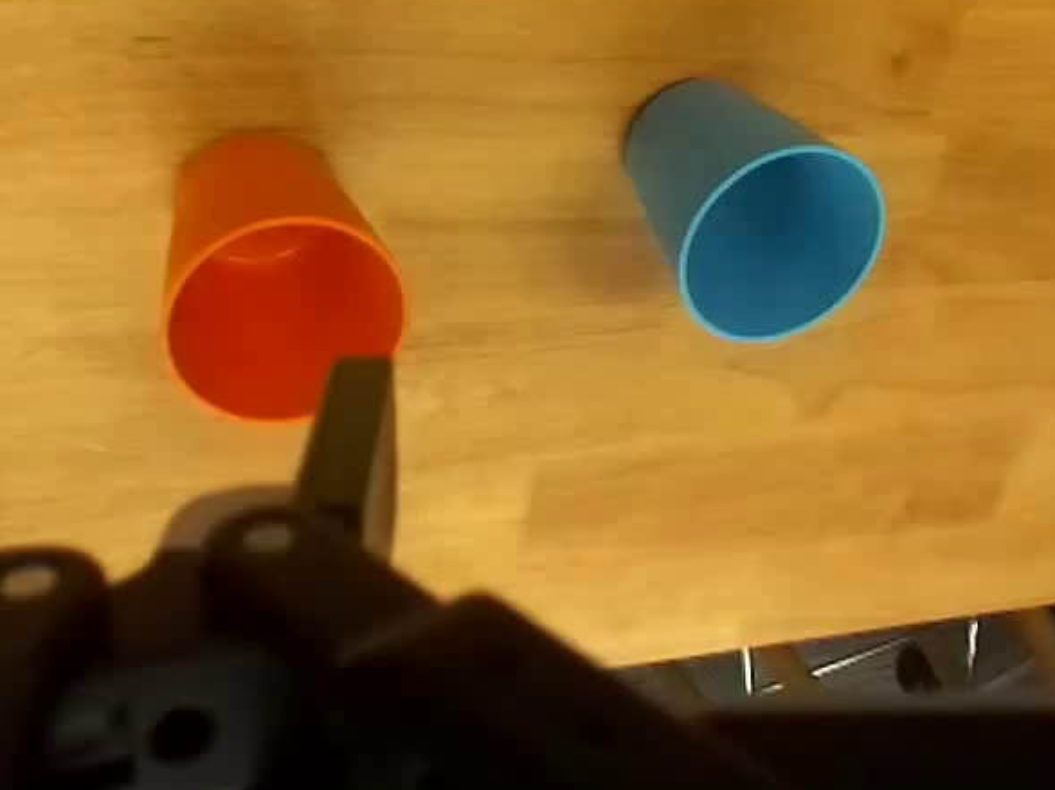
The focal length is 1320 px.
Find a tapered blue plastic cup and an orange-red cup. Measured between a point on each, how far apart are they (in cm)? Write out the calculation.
Tapered blue plastic cup: pixel (776, 256), depth: about 49.3 cm
Orange-red cup: pixel (279, 270), depth: about 49.9 cm
Gap in the image plane: about 18.7 cm
Depth gap = 49.9 - 49.3 = 0.6 cm
Distance = sqrt(gap in the image plane^2 + depth gap^2) = sqrt(18.7^2 + 0.6^2) = 18.7 cm
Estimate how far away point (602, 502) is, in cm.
60.6
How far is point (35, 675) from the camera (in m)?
0.094
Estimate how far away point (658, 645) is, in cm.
66.9
